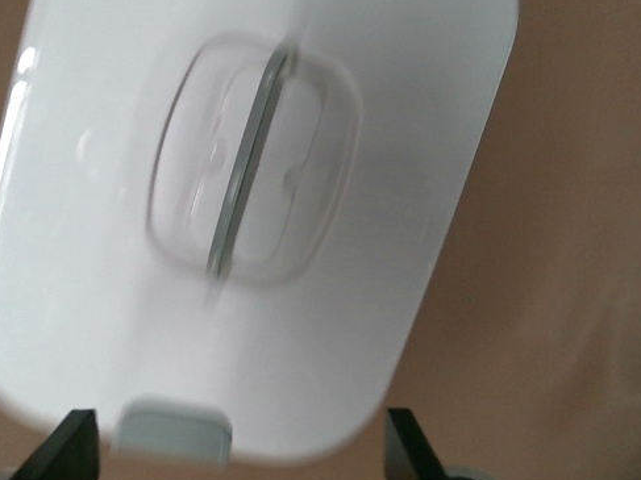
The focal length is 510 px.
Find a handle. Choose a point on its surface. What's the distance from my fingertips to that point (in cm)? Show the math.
Where the fingertips would meet: pixel (241, 423), depth ≈ 16.4 cm
Handle: pixel (250, 166), depth ≈ 26.5 cm
Forward = object depth - fingertip depth = 26.5 - 16.4 = 10.1 cm
Right of the fingertips ≈ -0.2 cm
Down from the fingertips ≈ -9.6 cm
Distance = sqrt(forward^2 + right^2 + down^2) = sqrt(10.1^2 + (-0.2)^2 + (-9.6)^2) = 13.9 cm
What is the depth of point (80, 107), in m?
0.242
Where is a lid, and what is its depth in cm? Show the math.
Location: (375, 172)
Edge pixels: (6, 115), (453, 214)
Span in pixels = sqrt((453 - 6)^2 + (214 - 115)^2) = 458 px
True span ≈ 23.9 cm
Depth = focal length * true span / span in pixels = 510 * 23.9 / 458 = 26.6 cm
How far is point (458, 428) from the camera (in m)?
0.506
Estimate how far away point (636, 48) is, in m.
0.452
